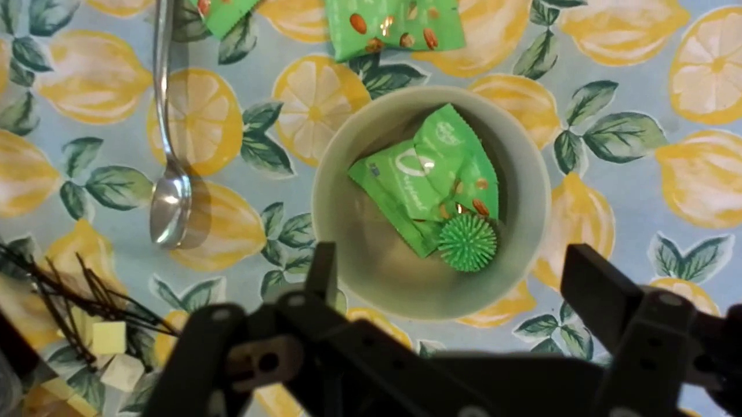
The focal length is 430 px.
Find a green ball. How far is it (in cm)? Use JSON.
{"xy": [467, 242], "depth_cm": 28.0}
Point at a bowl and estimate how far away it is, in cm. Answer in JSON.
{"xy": [342, 220], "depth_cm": 29.4}
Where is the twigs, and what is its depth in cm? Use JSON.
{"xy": [95, 304], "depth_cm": 34.1}
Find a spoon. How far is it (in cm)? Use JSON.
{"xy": [169, 211], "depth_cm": 31.1}
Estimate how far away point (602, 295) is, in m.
0.134
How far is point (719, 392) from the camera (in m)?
0.113
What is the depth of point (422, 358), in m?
0.088
